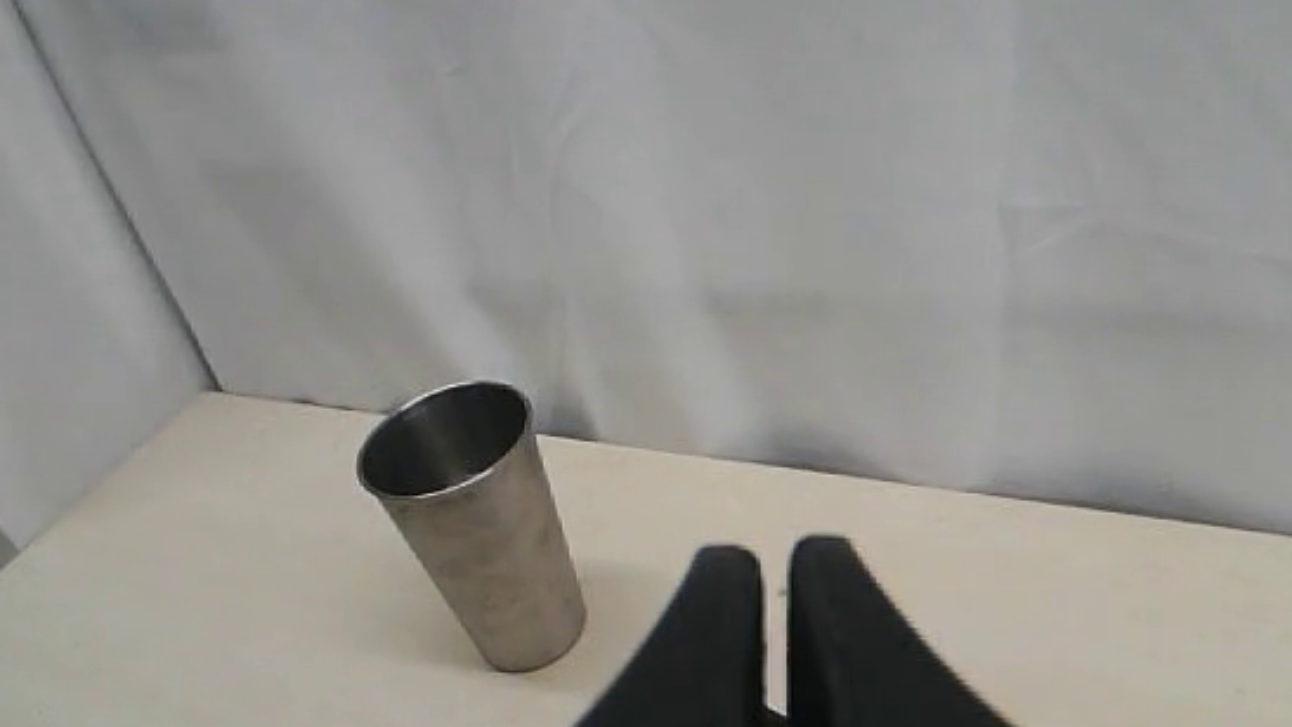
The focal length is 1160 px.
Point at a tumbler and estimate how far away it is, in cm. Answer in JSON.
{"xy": [468, 522], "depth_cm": 57.3}
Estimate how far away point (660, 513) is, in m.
0.738
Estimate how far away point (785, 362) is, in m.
0.704
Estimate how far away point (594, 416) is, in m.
0.806
